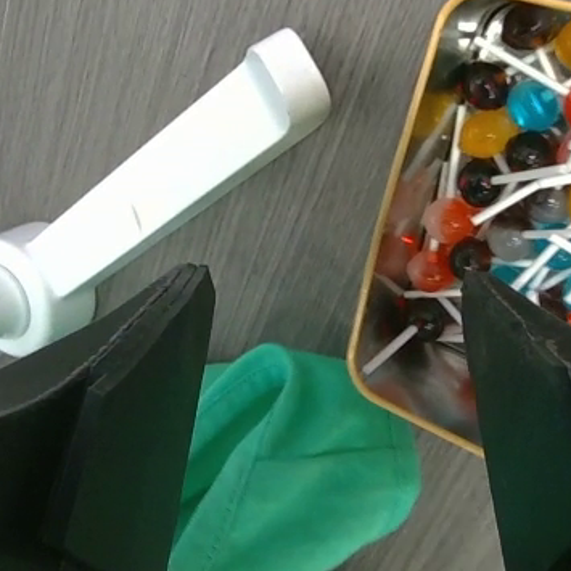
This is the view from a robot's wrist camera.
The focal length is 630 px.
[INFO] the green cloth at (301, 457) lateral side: left
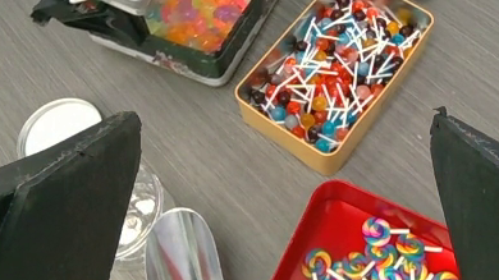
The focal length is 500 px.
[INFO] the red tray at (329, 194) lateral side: right
